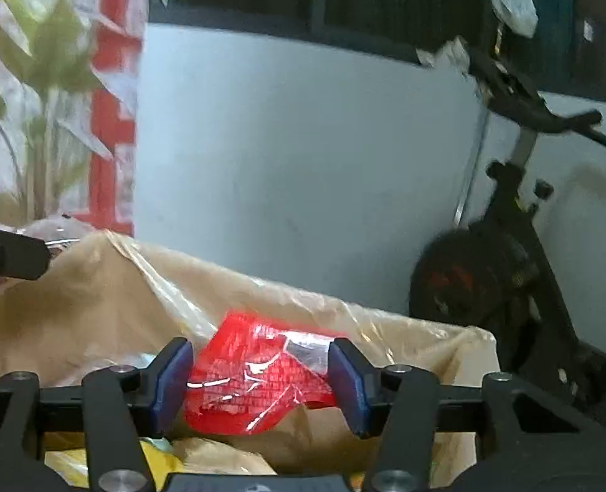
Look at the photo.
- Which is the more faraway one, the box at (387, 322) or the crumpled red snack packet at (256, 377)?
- The box
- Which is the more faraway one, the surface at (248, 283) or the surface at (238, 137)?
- The surface at (238, 137)
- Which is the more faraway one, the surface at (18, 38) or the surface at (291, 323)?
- The surface at (18, 38)
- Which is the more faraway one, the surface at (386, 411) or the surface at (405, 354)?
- The surface at (405, 354)
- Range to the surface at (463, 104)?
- 57 inches
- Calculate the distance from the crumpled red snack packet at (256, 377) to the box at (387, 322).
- 6 inches
